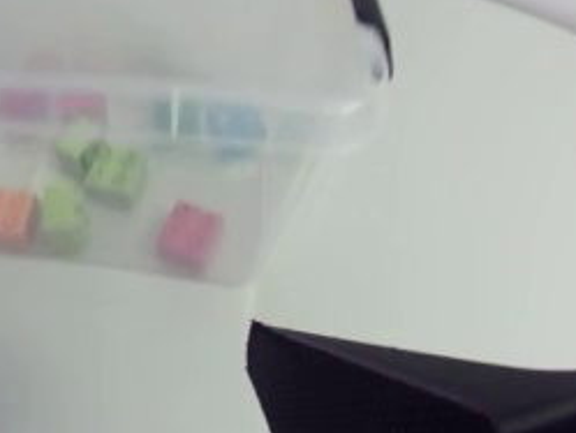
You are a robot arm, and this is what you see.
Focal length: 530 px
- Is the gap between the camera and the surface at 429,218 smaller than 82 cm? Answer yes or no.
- Yes.
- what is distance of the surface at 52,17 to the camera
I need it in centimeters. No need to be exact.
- It's about 31 cm away.
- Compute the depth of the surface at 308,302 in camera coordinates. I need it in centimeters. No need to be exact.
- Maybe 32 cm.
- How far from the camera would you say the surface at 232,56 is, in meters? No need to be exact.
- Roughly 0.35 m.
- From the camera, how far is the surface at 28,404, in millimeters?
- 257 mm from the camera.
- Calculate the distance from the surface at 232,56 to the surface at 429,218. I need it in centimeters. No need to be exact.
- I get 18 cm.
